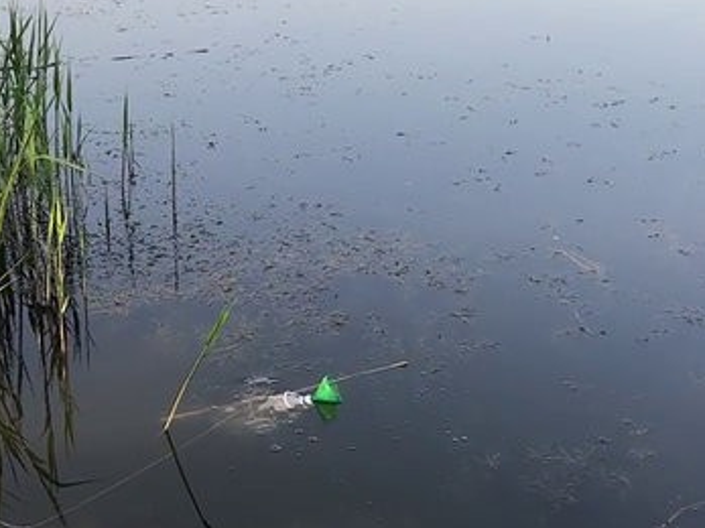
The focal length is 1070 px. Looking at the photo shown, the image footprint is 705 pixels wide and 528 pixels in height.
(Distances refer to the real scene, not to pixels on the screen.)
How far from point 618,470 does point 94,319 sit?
7.35 ft

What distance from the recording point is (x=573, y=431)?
3913 mm

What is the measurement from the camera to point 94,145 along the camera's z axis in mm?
6039

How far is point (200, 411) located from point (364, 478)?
698 millimetres

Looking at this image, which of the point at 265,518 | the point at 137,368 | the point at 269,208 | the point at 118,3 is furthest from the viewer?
the point at 118,3

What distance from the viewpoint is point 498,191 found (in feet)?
19.1

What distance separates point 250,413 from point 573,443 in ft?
3.82

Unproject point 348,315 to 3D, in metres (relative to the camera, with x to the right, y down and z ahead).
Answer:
(-0.02, 0.22, 4.60)

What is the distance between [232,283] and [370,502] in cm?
163

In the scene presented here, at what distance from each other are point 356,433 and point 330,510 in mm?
441

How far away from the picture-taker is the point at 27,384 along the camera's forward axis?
4134 mm

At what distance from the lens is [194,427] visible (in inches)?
151

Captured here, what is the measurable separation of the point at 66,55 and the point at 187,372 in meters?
3.77

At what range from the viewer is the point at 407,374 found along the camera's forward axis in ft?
13.7

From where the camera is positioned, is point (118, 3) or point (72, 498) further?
point (118, 3)

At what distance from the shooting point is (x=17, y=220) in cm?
492

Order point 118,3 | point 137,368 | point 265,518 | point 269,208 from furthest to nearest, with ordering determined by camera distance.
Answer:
point 118,3 > point 269,208 > point 137,368 > point 265,518

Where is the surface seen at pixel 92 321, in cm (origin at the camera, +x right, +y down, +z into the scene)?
(-112, 25, 455)

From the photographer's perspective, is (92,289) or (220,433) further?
(92,289)

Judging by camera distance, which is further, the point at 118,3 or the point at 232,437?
the point at 118,3

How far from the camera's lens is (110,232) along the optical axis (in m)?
5.27

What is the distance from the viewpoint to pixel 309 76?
24.0ft

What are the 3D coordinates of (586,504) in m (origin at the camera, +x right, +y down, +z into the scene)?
(0.76, 0.79, 3.54)
